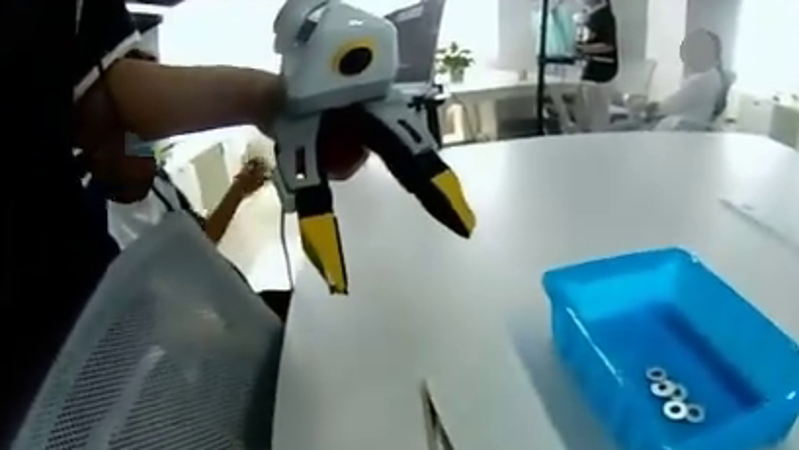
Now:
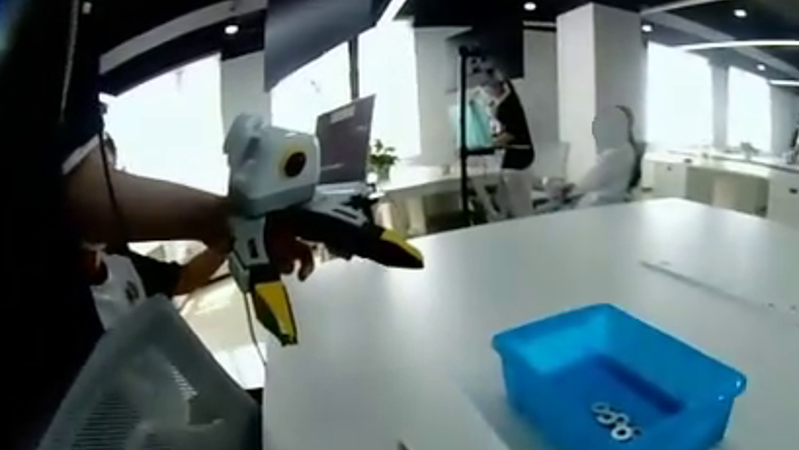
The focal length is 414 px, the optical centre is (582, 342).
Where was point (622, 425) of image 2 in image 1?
[677, 400]
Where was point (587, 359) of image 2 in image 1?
[649, 308]
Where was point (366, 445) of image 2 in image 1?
[388, 381]
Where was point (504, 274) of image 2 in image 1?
[571, 193]
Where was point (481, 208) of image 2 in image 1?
[556, 117]
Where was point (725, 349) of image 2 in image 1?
out of view
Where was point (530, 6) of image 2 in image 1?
out of view
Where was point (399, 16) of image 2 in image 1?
out of view
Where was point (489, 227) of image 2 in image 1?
[562, 139]
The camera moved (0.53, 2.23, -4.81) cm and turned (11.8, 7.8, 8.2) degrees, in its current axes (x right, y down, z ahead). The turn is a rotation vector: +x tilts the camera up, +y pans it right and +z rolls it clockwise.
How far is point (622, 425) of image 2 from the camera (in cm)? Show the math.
In image 1: (677, 400)
Lens distortion: small
Corrected for the turn = (677, 400) rotated by (-11.8, -7.8, -8.2) degrees = (636, 477)
Shift in y = 477 - 425 = 52 px
Pixels from centre = 477 - 342 = 135 px
Depth = (focal length × move down - pixels from centre × move ahead) / shift = (414 × 2.23 - 135 × (-4.81)) / 52 = (923.22 - (-649.35)) / 52 = 1572.57 / 52 = 30.2 cm
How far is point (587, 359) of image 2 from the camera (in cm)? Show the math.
In image 1: (649, 308)
Lens distortion: small
Corrected for the turn = (649, 308) rotated by (-11.8, -7.8, -8.2) degrees = (593, 388)
Shift in y = 388 - 359 = 29 px
Pixels from centre = 388 - 342 = 46 px
Depth = (focal length × move down - pixels from centre × move ahead) / shift = (414 × 2.23 - 46 × (-4.81)) / 29 = (923.22 - (-221.26)) / 29 = 1144.48 / 29 = 39.5 cm
